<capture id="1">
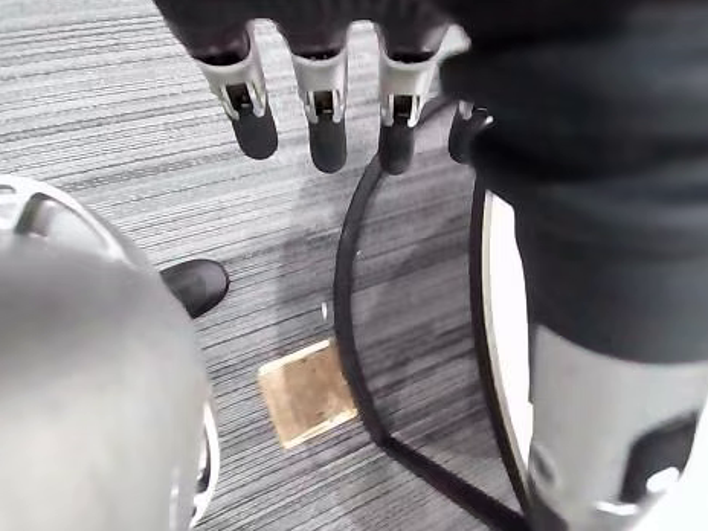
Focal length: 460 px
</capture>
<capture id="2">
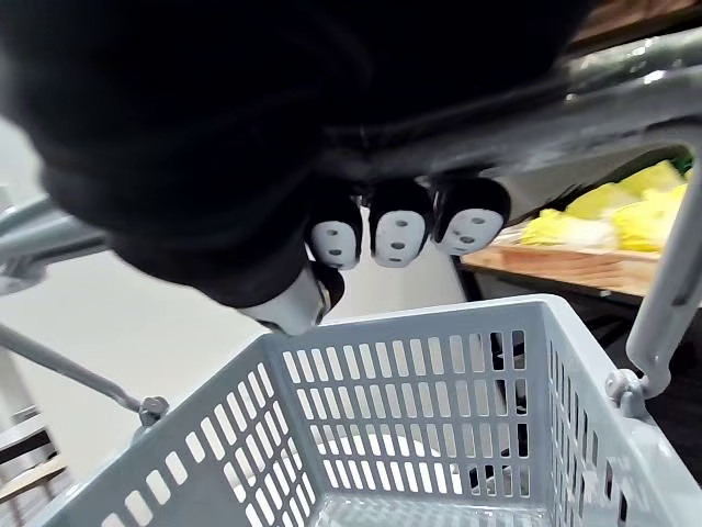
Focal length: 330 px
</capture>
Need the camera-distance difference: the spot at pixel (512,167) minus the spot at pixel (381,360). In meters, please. Approx. -0.234 m.
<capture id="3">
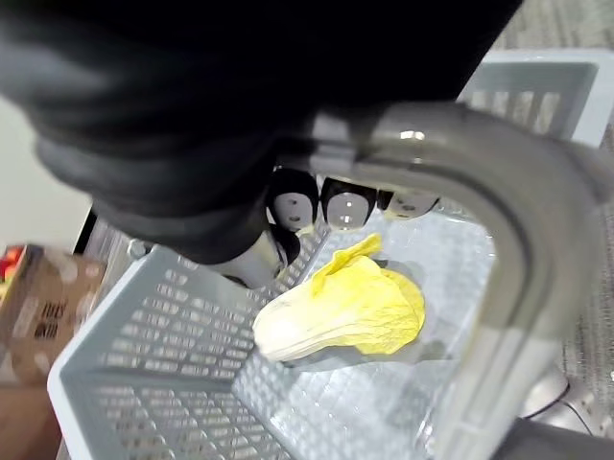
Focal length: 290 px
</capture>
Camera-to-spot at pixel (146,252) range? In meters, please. Approx. 0.260 m.
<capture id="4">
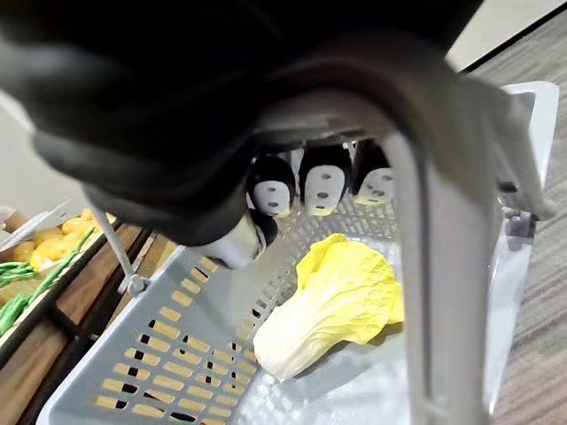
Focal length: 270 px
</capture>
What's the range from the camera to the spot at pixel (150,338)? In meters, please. Approx. 0.232 m.
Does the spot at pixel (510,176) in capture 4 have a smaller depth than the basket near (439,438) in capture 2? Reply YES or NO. YES.
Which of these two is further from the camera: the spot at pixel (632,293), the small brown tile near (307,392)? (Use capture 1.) The small brown tile near (307,392).
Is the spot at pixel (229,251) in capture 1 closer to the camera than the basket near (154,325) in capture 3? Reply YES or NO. NO.
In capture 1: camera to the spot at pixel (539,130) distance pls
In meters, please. Approx. 0.062 m.
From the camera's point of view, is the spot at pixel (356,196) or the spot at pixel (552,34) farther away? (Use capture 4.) The spot at pixel (552,34).
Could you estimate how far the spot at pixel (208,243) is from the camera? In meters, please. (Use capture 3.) Approx. 0.069 m.
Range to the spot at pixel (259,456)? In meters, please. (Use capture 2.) Approx. 0.293 m.
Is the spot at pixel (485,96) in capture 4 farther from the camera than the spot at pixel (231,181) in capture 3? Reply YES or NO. YES.
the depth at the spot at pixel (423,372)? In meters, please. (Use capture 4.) Approx. 0.068 m.
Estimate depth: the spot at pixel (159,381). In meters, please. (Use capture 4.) Approx. 0.235 m.
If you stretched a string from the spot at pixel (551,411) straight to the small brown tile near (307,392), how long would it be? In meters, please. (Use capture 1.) Approx. 0.518 m.
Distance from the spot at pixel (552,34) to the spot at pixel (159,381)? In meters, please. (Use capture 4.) Approx. 2.017 m.
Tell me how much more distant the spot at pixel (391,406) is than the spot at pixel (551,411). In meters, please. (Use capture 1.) Approx. 0.530 m.
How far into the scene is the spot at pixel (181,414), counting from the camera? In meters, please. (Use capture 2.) Approx. 0.228 m.
